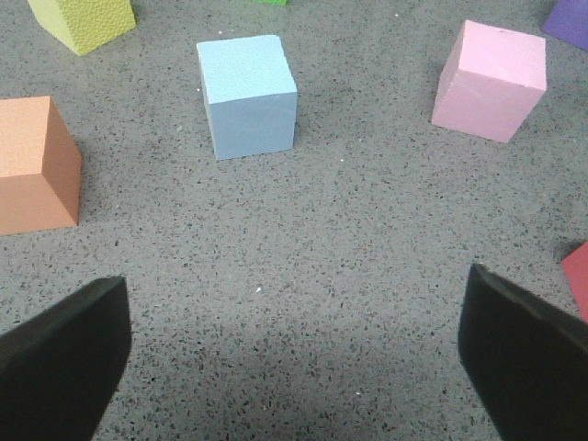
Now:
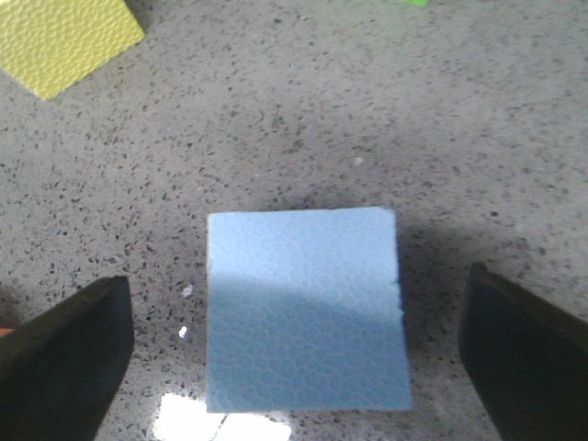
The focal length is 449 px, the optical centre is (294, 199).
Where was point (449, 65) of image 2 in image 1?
[301, 27]
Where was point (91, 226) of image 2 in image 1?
[117, 106]
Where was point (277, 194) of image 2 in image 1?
hidden
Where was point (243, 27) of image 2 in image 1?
[191, 19]
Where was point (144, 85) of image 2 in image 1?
[139, 46]
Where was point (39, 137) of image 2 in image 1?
[78, 72]
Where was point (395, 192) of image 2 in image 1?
hidden
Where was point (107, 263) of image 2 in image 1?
[130, 121]
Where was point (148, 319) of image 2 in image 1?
[159, 142]
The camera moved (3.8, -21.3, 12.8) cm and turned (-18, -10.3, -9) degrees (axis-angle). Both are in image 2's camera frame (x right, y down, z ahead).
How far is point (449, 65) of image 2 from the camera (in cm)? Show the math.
Same point in image 1: (301, 27)
Lens distortion: small
Corrected for the turn = (301, 27) rotated by (18, 10.3, 9) degrees = (439, -161)
Shift in y = -161 - 65 = -226 px
Pixels from centre = -161 - 199 = -360 px
Depth = (focal length * move down - pixels from centre * move ahead) / shift = (449 * (-21.3) - (-360) * 12.8) / (-226) = (-9563.7 - (-4608)) / (-226) = -4955.7 / (-226) = 21.9 cm
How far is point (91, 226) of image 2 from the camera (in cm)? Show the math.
Same point in image 1: (117, 106)
Lens distortion: small
Corrected for the turn = (117, 106) rotated by (18, 10.3, 9) degrees = (218, -71)
Shift in y = -71 - 226 = -297 px
Pixels from centre = -71 - 199 = -270 px
Depth = (focal length * move down - pixels from centre * move ahead) / shift = (449 * (-21.3) - (-270) * 12.8) / (-297) = (-9563.7 - (-3456)) / (-297) = -6107.7 / (-297) = 20.6 cm
